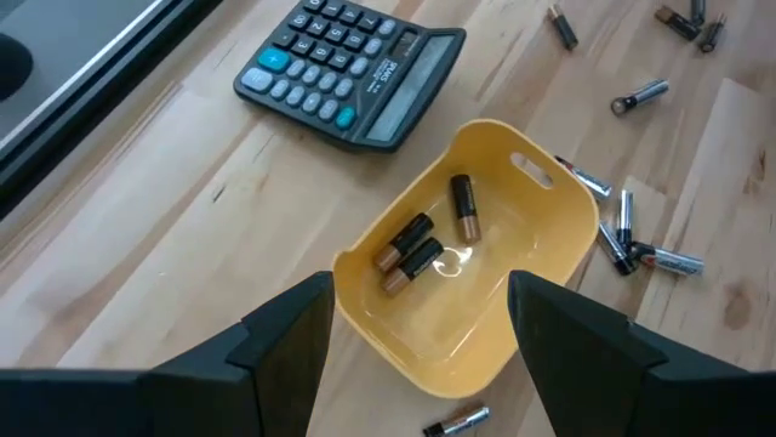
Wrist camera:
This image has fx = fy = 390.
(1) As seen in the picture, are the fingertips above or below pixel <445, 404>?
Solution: above
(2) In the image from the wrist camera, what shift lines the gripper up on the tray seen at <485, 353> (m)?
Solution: right 0.046 m; down 0.098 m
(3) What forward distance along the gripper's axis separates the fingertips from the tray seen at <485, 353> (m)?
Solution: approximately 0.096 m
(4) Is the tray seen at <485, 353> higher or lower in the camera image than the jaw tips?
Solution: lower
